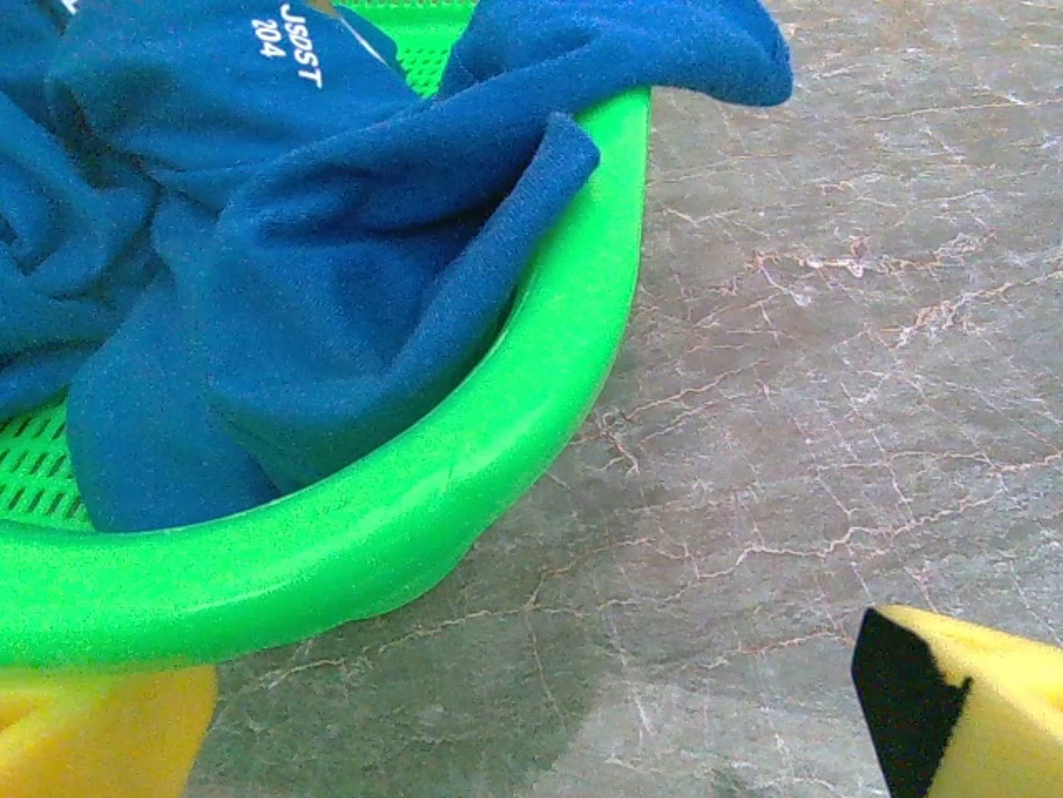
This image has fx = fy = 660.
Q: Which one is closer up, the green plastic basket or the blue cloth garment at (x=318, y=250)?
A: The green plastic basket.
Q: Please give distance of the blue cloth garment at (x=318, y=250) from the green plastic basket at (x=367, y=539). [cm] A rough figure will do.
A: About 6 centimetres.
